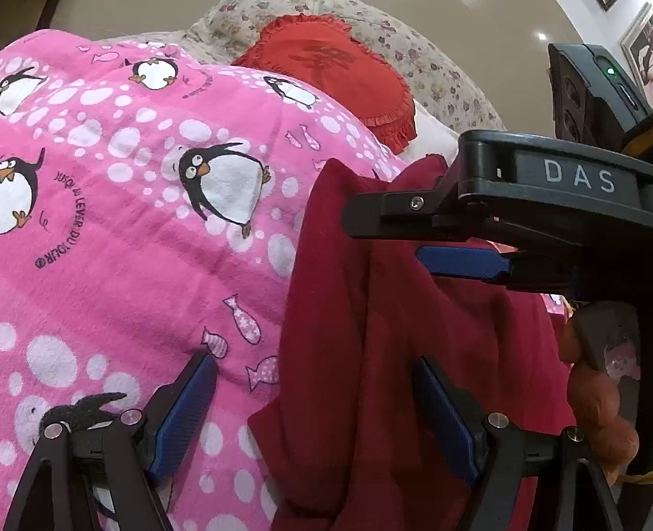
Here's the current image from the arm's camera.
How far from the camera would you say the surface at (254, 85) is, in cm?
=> ~20.2 cm
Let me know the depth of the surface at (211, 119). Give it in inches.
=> ~6.1 in
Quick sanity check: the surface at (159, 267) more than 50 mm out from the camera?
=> yes
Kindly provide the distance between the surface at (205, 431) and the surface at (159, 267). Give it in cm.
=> ~6.7 cm
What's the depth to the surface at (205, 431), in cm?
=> ~8.9 cm
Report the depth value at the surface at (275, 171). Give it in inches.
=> ~6.5 in
